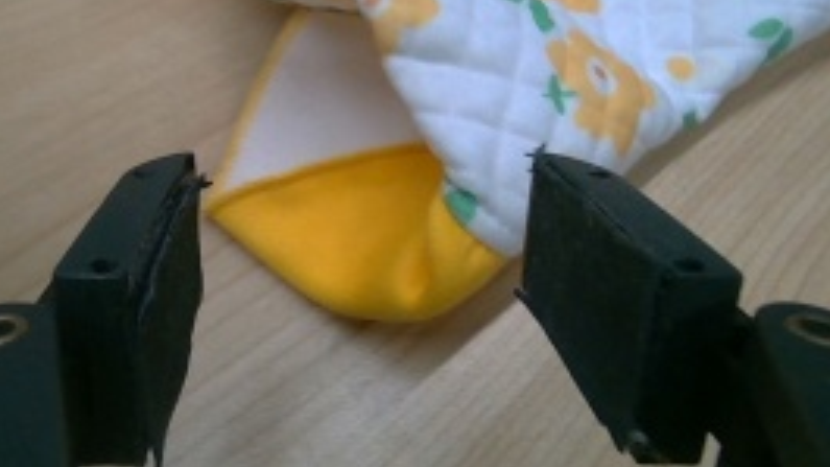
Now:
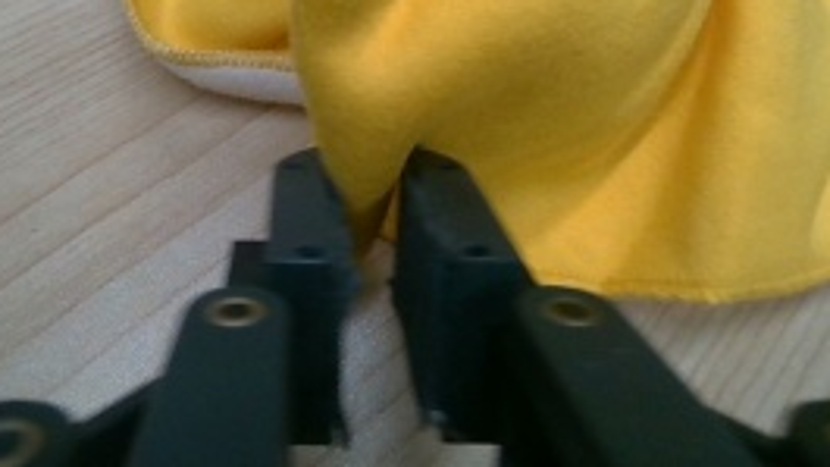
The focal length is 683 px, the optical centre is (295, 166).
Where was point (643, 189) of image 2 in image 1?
hidden
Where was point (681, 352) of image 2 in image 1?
hidden
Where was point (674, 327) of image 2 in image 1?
hidden
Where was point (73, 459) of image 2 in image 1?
on the gripper
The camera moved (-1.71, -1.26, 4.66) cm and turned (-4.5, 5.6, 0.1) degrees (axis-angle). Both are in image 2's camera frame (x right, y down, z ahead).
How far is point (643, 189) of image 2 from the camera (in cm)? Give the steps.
Same point in image 1: hidden, so can't triangulate
Depth by eye ≈ 9.9 cm
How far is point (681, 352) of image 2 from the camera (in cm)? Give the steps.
Same point in image 1: hidden, so can't triangulate
Depth by eye ≈ 10.9 cm
